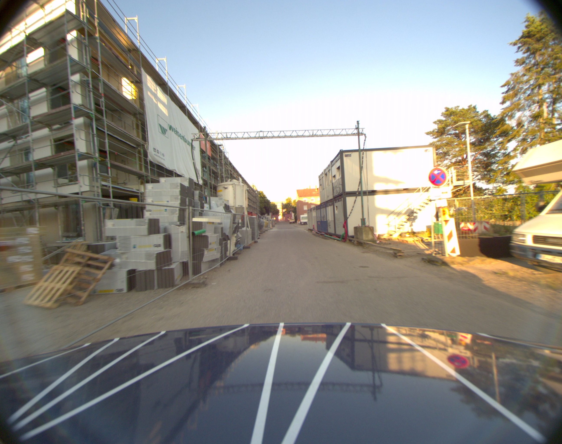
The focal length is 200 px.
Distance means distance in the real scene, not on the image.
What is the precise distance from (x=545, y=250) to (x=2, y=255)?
11939 millimetres

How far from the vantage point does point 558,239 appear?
12.1ft

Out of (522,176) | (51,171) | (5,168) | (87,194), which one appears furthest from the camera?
(5,168)

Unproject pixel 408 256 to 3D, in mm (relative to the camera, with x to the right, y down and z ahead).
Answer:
(5032, 1275, 7878)

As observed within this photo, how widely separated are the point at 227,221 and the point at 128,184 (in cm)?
1039

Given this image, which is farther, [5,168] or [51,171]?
[5,168]

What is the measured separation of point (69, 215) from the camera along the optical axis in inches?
433

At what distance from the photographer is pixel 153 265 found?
4535 mm

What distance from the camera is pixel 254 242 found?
15.0 m

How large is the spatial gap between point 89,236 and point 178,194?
7.56 m

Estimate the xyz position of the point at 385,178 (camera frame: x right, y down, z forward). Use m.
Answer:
(6.51, -2.87, 12.46)

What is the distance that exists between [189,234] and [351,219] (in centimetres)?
1015

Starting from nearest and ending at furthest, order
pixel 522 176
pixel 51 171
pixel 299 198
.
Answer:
pixel 522 176, pixel 51 171, pixel 299 198

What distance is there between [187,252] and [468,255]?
809cm

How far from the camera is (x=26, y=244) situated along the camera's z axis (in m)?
5.19

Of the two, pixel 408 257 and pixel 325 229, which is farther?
pixel 325 229

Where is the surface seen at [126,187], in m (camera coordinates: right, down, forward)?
(-10.50, -2.47, 13.34)

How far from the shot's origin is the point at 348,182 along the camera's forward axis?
12.5 metres

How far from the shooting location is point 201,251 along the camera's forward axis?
581 centimetres

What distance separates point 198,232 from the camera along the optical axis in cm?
564

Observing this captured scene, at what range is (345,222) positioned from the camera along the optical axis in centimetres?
1226

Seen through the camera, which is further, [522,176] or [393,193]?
[393,193]

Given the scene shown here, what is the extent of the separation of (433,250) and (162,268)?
1014 centimetres
